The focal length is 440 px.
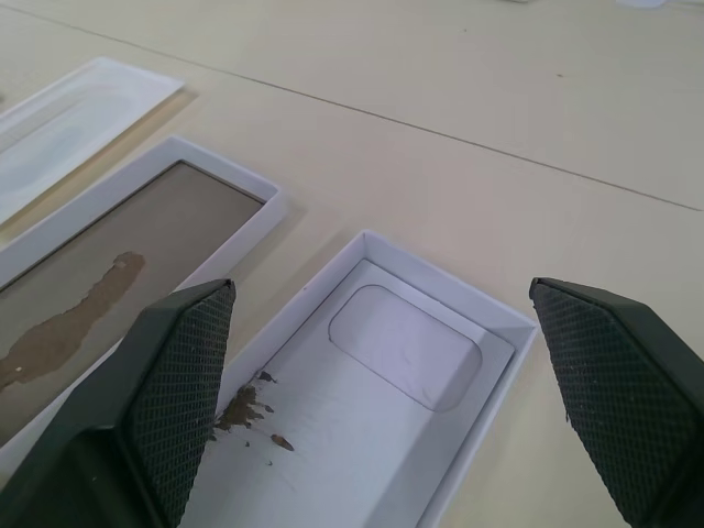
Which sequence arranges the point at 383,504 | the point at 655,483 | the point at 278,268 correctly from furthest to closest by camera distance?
the point at 278,268 → the point at 383,504 → the point at 655,483

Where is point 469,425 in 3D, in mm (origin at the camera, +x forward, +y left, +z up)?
(177, -50, -66)

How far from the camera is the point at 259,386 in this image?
0.187m

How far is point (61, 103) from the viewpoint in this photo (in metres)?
0.328

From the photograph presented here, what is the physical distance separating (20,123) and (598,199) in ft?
1.288

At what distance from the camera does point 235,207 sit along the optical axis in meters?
0.255

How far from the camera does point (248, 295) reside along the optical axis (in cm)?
21.4

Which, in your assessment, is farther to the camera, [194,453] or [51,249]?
[51,249]

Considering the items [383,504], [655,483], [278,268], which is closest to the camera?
[655,483]

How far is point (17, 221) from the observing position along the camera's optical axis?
0.248m

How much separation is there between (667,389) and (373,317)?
0.153 metres

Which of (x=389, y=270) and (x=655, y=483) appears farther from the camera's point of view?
(x=389, y=270)

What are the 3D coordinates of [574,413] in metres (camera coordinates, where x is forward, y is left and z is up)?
(0.085, -0.045, -0.029)

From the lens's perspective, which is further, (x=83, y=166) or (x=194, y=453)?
(x=83, y=166)

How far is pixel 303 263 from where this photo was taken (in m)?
0.225

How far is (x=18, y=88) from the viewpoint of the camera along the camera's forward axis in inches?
13.30

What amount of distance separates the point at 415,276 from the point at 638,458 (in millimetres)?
153

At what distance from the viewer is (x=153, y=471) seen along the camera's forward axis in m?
0.062

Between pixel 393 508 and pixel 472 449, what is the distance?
0.037 meters

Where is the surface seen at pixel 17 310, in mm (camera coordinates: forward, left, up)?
(213, 164, -23)

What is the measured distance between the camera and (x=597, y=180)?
264mm

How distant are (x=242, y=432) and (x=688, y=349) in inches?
6.09

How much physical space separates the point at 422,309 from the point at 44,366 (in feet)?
0.581
